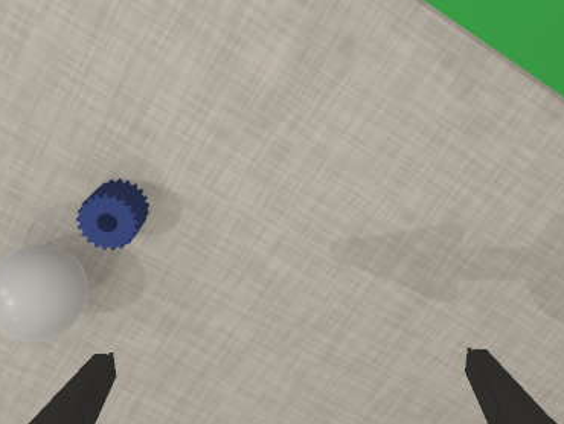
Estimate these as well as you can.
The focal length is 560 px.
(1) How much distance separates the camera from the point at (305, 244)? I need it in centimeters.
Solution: 25.3
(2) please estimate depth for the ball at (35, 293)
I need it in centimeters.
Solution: 22.3
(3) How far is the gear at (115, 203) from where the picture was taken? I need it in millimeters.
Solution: 227
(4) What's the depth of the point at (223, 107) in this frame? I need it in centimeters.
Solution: 23.1
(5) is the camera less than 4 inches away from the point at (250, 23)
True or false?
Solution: false
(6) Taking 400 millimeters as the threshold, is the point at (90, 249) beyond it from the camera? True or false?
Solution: false
